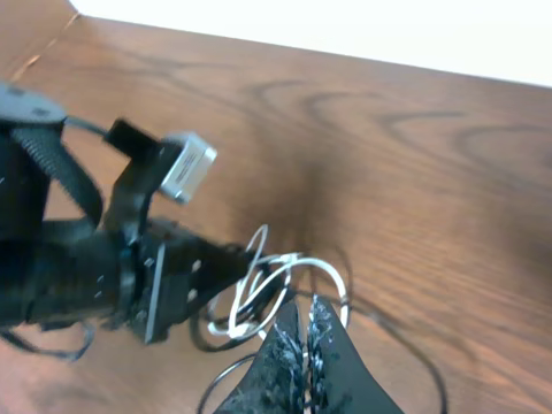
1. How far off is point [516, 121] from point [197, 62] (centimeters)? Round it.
49 cm
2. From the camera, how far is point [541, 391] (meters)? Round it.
0.30 m
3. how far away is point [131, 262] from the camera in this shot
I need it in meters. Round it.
0.23 m
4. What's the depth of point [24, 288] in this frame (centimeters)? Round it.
20 cm
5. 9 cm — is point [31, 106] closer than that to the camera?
no
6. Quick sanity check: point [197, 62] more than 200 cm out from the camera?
no
